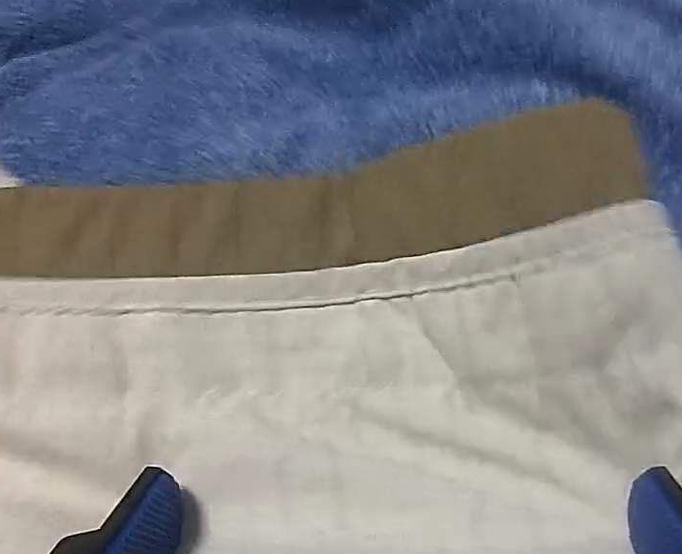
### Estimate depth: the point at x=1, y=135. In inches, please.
approx. 11.4 in

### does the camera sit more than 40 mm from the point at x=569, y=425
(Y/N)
Y

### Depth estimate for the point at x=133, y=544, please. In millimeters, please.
approx. 90 mm

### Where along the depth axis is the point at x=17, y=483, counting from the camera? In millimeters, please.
approx. 115 mm

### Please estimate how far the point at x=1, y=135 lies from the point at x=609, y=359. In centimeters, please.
approx. 31.9 cm

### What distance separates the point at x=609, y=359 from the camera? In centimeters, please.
approx. 10.8 cm

